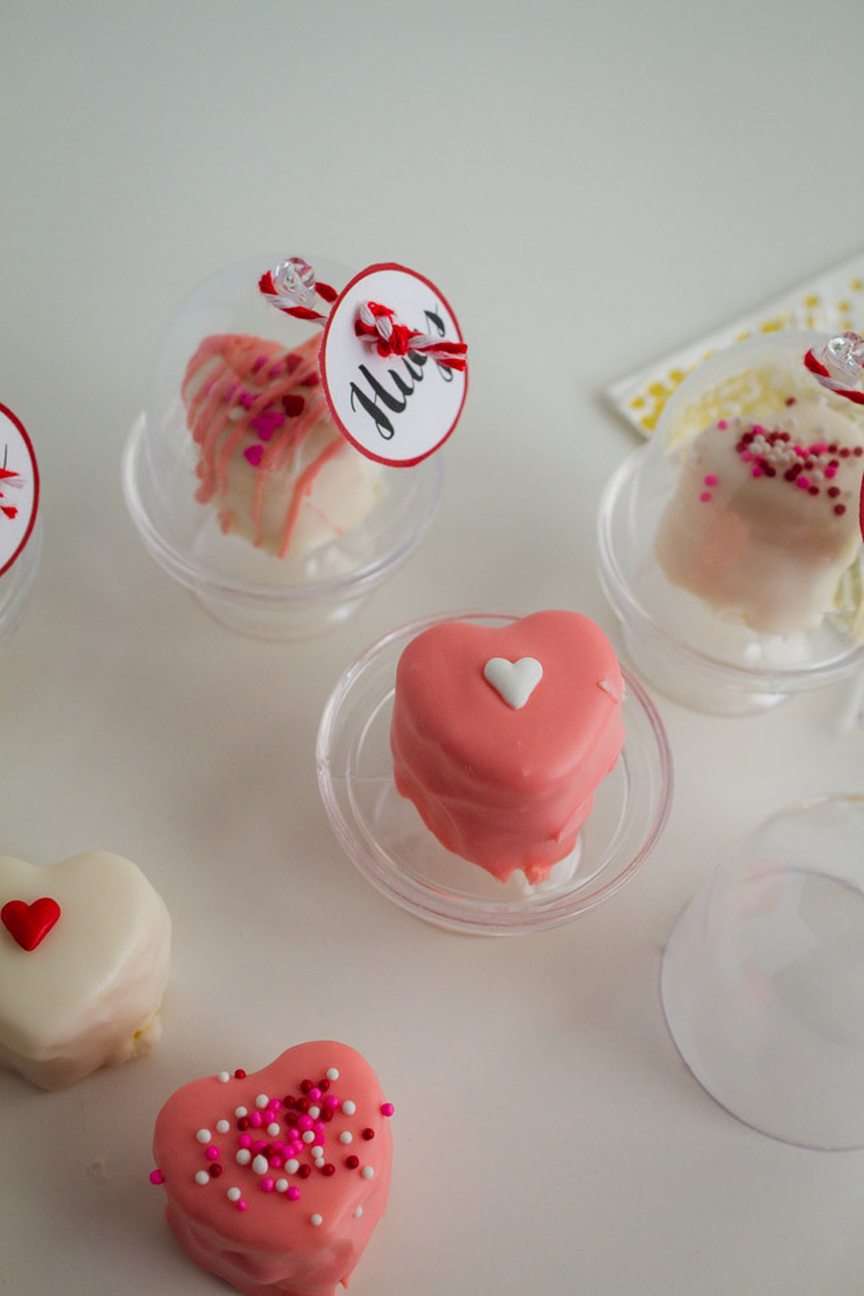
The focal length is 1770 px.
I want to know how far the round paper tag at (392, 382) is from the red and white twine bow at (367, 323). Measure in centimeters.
Close to 1.5 centimeters.
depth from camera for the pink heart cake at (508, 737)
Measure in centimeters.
Maybe 39.5 centimeters.
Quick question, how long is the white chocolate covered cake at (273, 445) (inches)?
2.3 inches or so.
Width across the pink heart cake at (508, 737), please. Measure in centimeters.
5.8 centimeters
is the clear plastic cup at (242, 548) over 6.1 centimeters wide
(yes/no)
yes
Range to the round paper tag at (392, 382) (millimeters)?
Approximately 429 millimeters.
